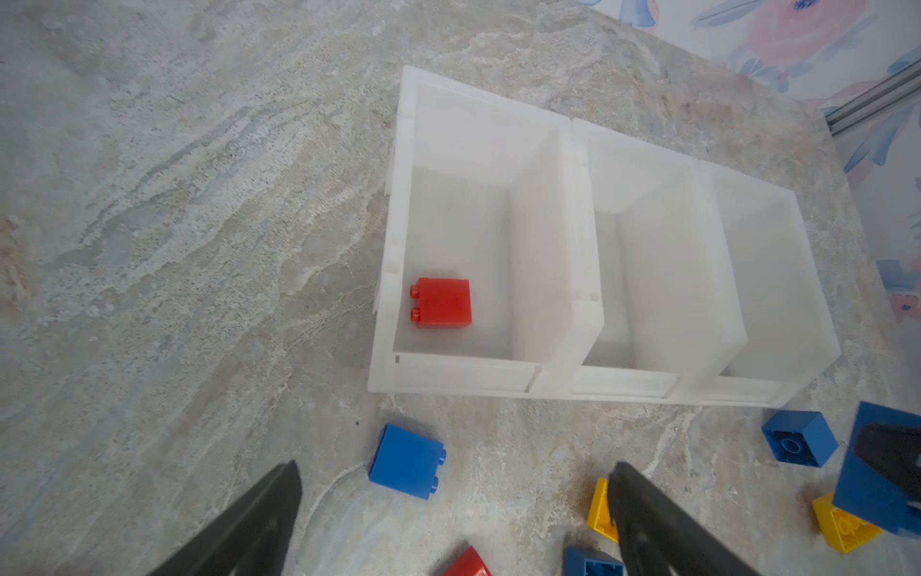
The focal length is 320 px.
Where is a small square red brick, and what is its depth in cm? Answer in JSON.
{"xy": [440, 302], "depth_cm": 22.7}
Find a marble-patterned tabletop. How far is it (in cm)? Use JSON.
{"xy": [174, 225], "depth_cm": 20.6}
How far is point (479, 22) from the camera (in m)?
0.342
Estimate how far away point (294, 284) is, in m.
0.219
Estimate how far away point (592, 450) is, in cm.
25.1
